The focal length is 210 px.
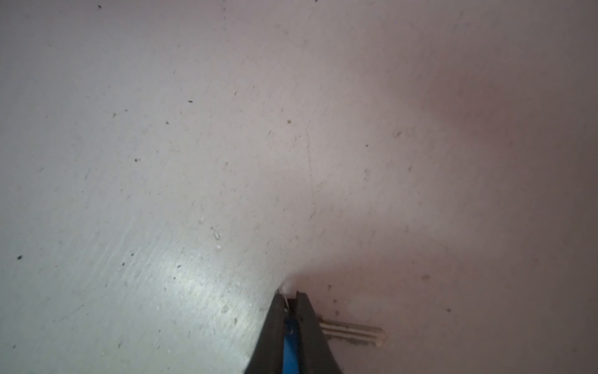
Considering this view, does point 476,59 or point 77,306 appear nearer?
point 476,59

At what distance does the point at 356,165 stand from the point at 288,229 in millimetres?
45

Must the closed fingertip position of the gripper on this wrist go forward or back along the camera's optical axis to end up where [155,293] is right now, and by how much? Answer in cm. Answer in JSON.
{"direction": "forward", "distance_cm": 1.8}

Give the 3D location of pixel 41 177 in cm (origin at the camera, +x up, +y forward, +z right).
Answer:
(0.5, 12.8, -15.1)

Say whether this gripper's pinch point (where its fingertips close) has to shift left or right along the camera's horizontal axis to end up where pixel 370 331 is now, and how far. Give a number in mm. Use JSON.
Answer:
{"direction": "right", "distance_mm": 40}

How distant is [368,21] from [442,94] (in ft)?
0.167

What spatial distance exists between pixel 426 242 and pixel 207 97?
131 millimetres

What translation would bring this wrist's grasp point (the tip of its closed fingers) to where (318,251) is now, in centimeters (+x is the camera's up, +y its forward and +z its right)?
(2.1, 0.8, 1.7)

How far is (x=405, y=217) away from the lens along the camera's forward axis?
0.098m

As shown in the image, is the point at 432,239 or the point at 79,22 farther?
the point at 79,22

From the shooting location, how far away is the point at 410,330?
9.5cm

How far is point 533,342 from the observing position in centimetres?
8.7

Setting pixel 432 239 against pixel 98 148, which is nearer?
pixel 432 239

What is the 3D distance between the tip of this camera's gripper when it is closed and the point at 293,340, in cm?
1.6

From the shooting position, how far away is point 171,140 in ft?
0.383

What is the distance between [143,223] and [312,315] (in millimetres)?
100

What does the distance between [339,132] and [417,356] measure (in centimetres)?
10.2

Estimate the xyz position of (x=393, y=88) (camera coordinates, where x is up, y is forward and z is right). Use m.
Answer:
(0.045, 0.103, 0.053)

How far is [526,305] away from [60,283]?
0.776 feet

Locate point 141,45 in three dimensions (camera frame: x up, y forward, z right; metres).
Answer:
(0.079, 0.124, -0.087)

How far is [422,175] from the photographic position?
0.098m

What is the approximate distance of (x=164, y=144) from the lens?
0.385 feet

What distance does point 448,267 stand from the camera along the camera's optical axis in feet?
0.308

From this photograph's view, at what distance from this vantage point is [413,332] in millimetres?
94

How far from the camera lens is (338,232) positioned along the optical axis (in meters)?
0.102
